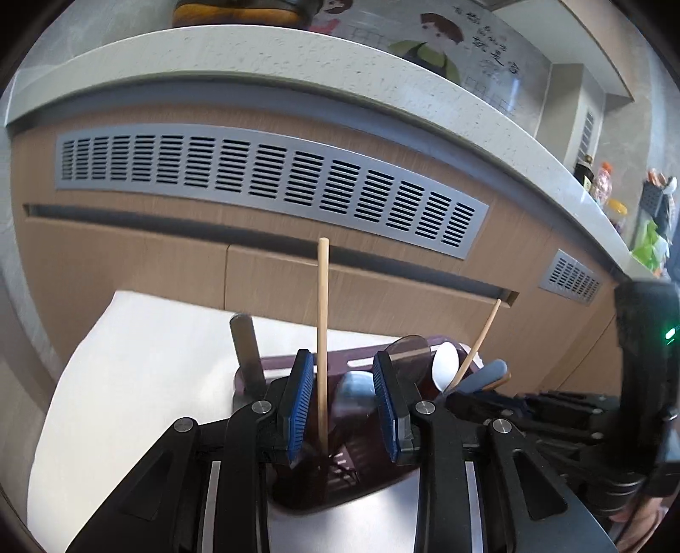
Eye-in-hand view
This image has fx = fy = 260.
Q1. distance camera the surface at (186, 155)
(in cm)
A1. Around 20.9 cm.

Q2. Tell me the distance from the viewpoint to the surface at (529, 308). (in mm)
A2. Around 392 mm.

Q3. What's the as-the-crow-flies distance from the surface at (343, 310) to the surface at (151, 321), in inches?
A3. Around 9.8 in.

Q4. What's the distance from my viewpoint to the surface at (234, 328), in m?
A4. Around 0.125 m.

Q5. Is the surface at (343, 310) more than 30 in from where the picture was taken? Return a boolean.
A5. False

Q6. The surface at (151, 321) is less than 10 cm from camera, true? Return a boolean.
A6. False

